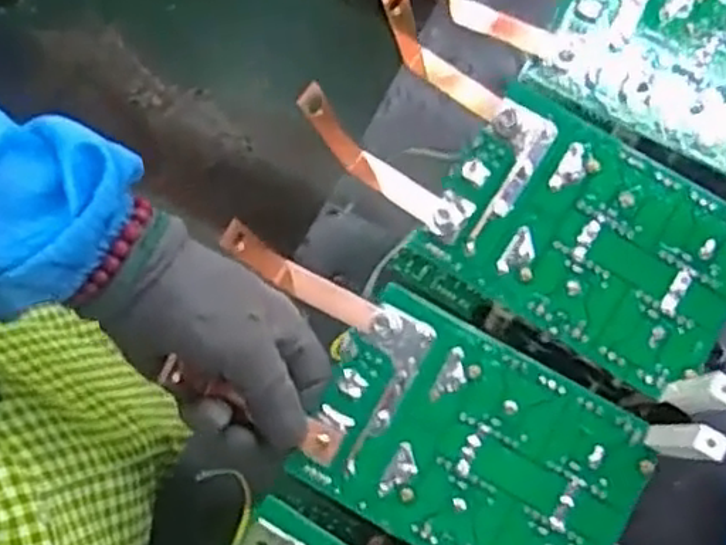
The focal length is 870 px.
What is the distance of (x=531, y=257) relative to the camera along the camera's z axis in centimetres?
46.2

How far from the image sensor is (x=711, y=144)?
1.565ft

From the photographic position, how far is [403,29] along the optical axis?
0.480m

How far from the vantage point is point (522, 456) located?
44.7 centimetres

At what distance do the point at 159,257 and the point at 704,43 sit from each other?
0.318 m

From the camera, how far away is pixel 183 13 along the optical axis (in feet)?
4.795

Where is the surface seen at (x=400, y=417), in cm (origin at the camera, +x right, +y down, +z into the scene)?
(2.0, 7.5, 45.3)

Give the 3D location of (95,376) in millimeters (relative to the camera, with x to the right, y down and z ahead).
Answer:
(-167, 65, 555)

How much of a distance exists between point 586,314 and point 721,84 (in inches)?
6.01

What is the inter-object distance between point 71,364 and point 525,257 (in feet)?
0.947

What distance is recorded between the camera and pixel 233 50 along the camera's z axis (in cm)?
147.8

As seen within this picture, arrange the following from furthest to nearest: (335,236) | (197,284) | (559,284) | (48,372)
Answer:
(335,236)
(48,372)
(559,284)
(197,284)

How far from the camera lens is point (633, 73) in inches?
18.95

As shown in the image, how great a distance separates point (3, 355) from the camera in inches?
20.38

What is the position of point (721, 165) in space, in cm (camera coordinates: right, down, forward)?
(19.9, -5.9, 47.5)

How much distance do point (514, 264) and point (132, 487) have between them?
25.4 centimetres

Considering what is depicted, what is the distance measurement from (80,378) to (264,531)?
174 millimetres

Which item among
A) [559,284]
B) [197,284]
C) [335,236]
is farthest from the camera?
[335,236]

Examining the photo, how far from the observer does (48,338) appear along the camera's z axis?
554mm

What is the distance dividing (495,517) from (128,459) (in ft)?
0.709

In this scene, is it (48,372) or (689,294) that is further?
(48,372)

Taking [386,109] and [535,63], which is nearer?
[535,63]

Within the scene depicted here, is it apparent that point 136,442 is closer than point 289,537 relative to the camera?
No
